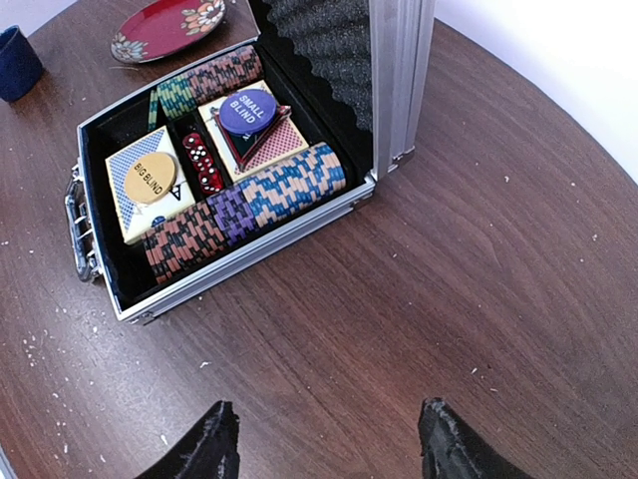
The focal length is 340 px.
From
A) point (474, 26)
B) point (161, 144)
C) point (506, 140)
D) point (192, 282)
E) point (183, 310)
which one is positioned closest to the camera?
point (192, 282)

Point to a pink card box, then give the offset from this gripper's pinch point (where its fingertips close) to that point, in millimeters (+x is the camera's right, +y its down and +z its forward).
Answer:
(274, 140), offset (-40, -130, 163)

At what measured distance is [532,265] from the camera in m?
0.25

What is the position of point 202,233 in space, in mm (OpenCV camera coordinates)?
(-79, -3, 211)

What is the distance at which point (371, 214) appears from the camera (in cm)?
26.1

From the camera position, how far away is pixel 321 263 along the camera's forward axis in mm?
247

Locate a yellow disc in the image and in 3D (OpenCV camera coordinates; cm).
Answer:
(151, 179), at (-13.5, -4.6, 23.8)

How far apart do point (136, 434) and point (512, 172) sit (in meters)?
0.39

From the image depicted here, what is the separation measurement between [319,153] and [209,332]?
5.86 inches

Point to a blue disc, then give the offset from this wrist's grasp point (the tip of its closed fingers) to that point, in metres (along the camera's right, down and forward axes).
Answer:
(247, 111), offset (-0.062, -0.154, 0.157)

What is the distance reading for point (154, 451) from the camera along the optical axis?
19.3 cm

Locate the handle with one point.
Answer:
(79,225)

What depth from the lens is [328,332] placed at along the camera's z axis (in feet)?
0.75

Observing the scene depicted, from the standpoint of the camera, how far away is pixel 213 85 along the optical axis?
0.27m

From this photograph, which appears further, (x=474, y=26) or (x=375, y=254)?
(x=474, y=26)

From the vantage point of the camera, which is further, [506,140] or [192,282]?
[506,140]

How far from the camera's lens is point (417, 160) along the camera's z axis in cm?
28.1

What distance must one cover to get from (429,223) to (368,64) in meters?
0.14

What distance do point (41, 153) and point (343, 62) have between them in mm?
351

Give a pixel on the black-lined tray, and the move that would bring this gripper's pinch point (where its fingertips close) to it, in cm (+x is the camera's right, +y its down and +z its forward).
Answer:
(250, 254), offset (-5.0, -4.3, 12.8)

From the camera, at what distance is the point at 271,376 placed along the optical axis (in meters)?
0.22

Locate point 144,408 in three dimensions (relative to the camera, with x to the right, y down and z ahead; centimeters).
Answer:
(-13.3, 12.7, 20.5)
